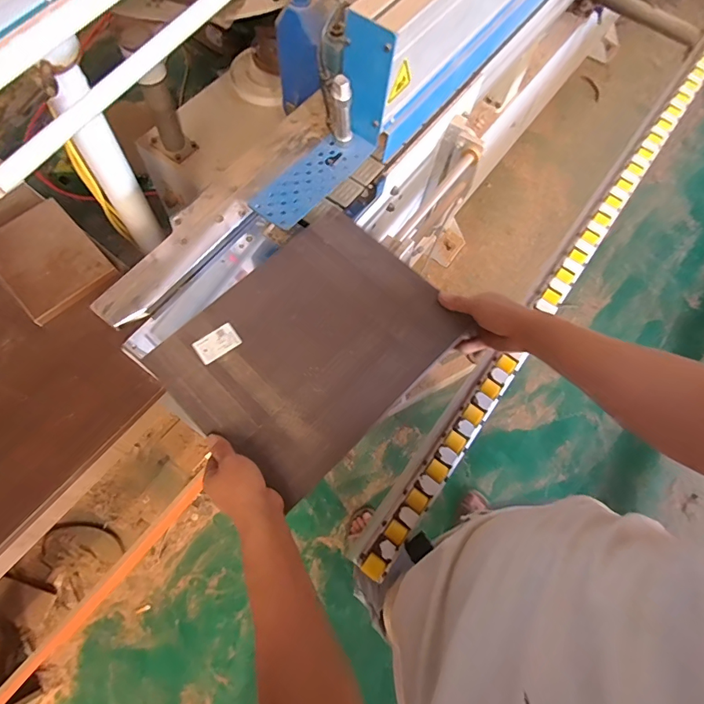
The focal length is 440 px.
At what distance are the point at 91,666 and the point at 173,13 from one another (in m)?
1.653

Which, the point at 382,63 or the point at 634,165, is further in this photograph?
the point at 634,165

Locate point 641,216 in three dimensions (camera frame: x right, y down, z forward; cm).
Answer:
(119.6, -56.1, 187.1)

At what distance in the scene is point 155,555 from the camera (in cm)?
128.0

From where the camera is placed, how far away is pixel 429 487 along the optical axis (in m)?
0.594

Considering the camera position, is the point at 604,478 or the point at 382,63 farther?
the point at 604,478

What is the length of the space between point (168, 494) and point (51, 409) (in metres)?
0.854

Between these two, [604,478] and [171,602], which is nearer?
[171,602]

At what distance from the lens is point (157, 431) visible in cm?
142.8

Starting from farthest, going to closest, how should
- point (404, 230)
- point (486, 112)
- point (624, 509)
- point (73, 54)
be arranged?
point (624, 509) → point (486, 112) → point (404, 230) → point (73, 54)

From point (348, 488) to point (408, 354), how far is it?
0.901 meters

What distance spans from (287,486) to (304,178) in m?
0.467

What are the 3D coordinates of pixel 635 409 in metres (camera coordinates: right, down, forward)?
(0.299, 0.061, 0.477)

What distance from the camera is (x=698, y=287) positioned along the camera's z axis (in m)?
1.820

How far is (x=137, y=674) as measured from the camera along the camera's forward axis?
1169 mm

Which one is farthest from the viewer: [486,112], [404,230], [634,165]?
[486,112]

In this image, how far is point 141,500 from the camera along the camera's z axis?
1335 mm

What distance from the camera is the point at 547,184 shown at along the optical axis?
191.8cm

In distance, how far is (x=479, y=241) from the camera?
1.799 meters

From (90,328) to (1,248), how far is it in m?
0.206

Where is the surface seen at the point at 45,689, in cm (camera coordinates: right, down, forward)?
(-82.5, 90.7, 112.9)

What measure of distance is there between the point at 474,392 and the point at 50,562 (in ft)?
4.445

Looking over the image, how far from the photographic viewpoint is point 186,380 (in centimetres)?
59.8
